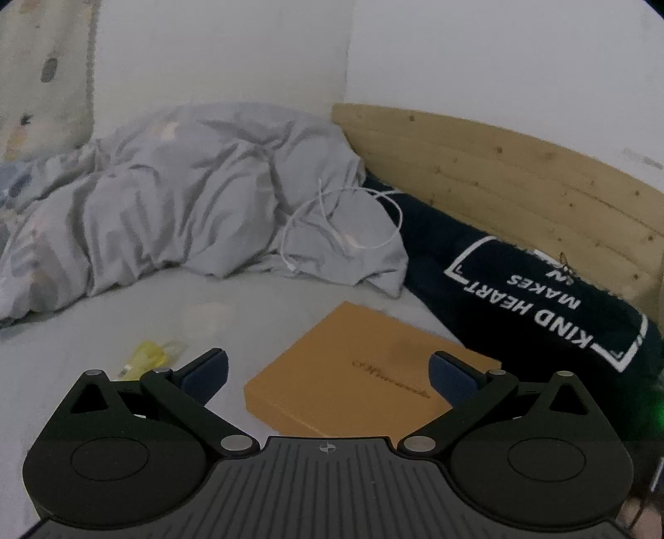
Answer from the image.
the spot at pixel (202, 479) depth (from camera) (inches):
1.9
the spot at pixel (435, 276) depth (from camera) (inches):
26.7
the spot at pixel (89, 217) depth (from camera) (inches):
21.8
the spot at pixel (492, 136) depth (from camera) (inches):
29.4
the spot at pixel (323, 103) depth (from camera) (inches):
48.4
the spot at pixel (277, 363) depth (from camera) (inches):
16.0
depth reading for the spot at pixel (357, 222) (inches):
32.1
